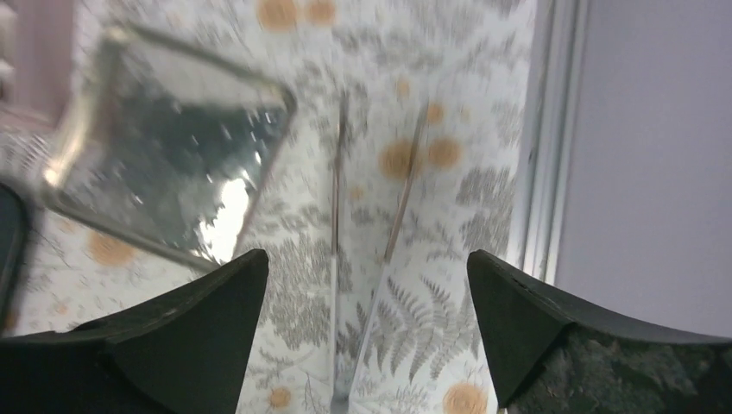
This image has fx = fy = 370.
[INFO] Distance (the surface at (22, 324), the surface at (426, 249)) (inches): 15
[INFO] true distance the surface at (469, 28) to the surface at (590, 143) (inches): 6
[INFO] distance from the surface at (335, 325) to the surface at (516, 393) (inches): 10
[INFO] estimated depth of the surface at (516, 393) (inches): 4
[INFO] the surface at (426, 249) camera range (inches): 14
